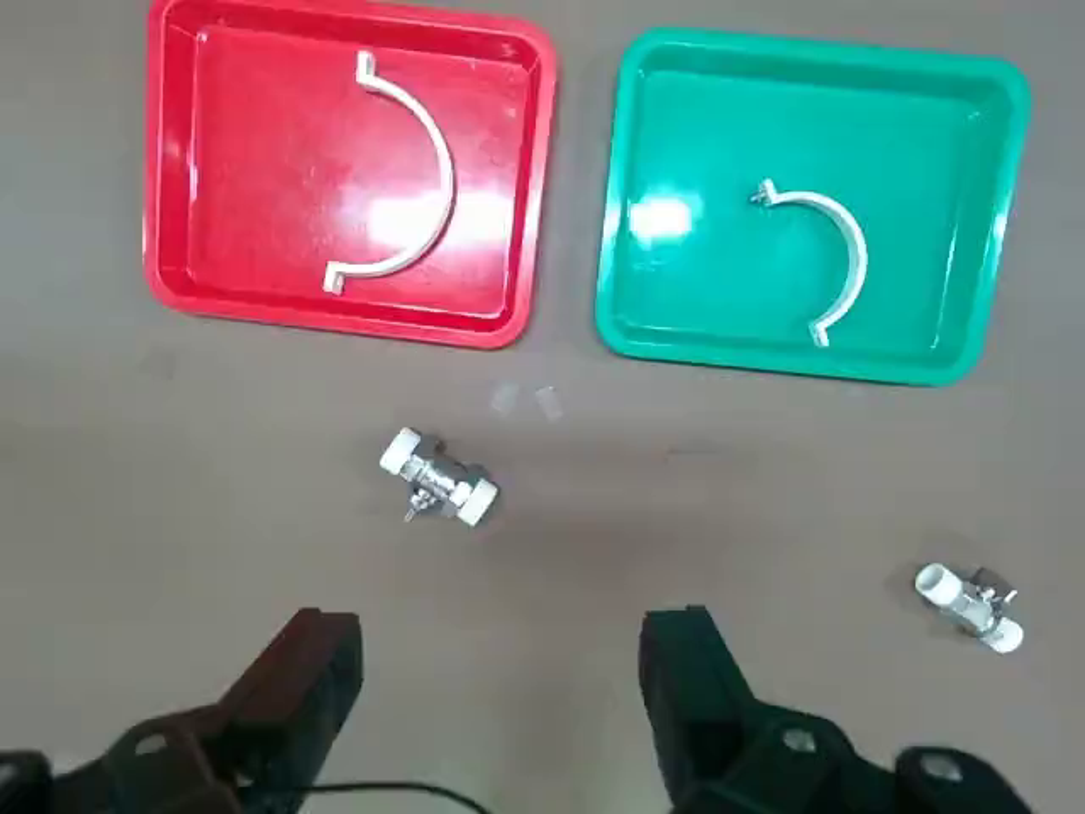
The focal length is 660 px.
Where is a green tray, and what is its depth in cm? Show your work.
Location: (909, 136)
Edges: (608, 187), (1003, 226)
Size in the image = sqrt((1003 - 608)^2 + (226 - 187)^2) = 397 px
Physical size ≈ 32.6 cm
Distance = focal length * physical size / size in the image = 660 * 32.6 / 397 = 54.2 cm
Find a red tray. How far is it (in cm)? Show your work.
Location: (283, 170)
Edges: (147, 142), (541, 188)
Size in the image = sqrt((541 - 147)^2 + (188 - 142)^2) = 397 px
Physical size ≈ 32.7 cm
Distance = focal length * physical size / size in the image = 660 * 32.7 / 397 = 54.4 cm
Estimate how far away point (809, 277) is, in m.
0.571
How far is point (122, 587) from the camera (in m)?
0.628
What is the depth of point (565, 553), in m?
0.616
